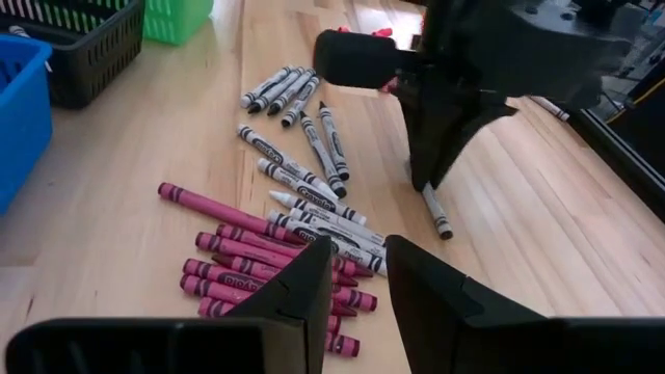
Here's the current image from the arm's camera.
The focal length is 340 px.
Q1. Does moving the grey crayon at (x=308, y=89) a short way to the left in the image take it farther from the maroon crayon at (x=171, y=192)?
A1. no

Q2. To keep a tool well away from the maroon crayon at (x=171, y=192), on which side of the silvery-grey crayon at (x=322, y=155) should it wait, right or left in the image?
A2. right

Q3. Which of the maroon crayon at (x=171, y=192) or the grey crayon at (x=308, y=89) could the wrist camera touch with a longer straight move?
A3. the grey crayon

